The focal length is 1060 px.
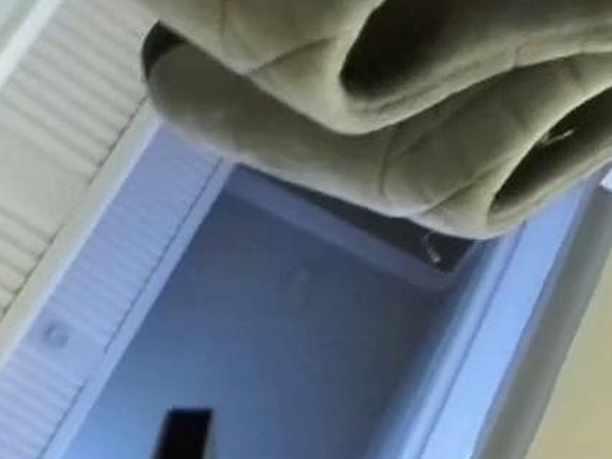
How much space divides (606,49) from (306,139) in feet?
0.328

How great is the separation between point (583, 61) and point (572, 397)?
105.4cm

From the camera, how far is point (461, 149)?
0.317 metres

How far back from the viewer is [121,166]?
1.771m

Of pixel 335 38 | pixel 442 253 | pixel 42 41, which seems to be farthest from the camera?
pixel 442 253

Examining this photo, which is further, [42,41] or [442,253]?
[442,253]

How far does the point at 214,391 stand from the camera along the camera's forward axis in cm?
298.0

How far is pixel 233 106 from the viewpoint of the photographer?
362 mm

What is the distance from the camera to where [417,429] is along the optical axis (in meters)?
2.289

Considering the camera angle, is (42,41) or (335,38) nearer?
(335,38)

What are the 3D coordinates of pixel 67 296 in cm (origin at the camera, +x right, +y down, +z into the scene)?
(-59.9, 17.0, 264.4)

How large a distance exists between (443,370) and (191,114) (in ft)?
6.776

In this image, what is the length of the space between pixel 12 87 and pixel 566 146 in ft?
4.756

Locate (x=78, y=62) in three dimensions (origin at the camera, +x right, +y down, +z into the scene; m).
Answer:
(-0.371, -0.270, 1.752)

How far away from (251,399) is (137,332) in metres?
0.377

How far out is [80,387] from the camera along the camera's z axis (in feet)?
8.542

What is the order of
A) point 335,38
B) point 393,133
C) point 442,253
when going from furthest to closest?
point 442,253, point 393,133, point 335,38

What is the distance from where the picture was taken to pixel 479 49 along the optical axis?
11.48 inches

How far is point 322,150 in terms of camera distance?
1.131ft

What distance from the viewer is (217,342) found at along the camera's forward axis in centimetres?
303.6

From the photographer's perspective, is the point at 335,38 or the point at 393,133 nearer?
the point at 335,38

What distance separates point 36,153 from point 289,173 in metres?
1.396

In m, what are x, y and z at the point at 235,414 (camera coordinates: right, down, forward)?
(-0.200, 0.529, 2.979)
